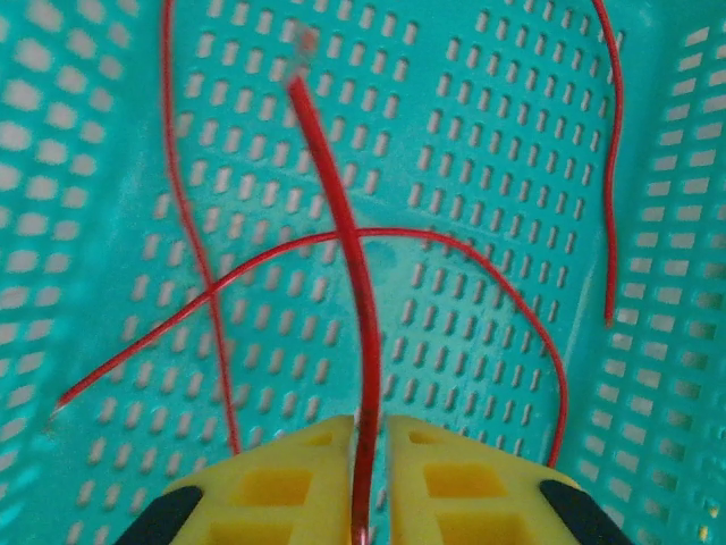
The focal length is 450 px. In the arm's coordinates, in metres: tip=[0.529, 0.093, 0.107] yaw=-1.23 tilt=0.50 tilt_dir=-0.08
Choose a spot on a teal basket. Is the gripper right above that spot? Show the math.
Teal basket: at (467, 110)
Spot straight below the gripper: (326, 365)
Offset right in the image ≈ 0.059 m
Offset up in the image ≈ 0.099 m
Image right, in the arm's axes = (cos(yaw), sin(yaw)) = (cos(-1.23), sin(-1.23)) = (0.334, -0.942)
Image up, in the arm's axes = (-sin(yaw), cos(yaw)) = (0.942, 0.334)
Move = offset right × image right + offset up × image up = 0.059 × (0.334, -0.942) + 0.099 × (0.942, 0.334) = (0.113, -0.023) m
Goal = tip + move = (0.529, 0.093) + (0.113, -0.023) = (0.642, 0.070) m
Length of the move = √(0.113² + (-0.023)²) = 0.115 m
Lined up (within 0.02 m)? 0.115 ≥ 0.02, so no
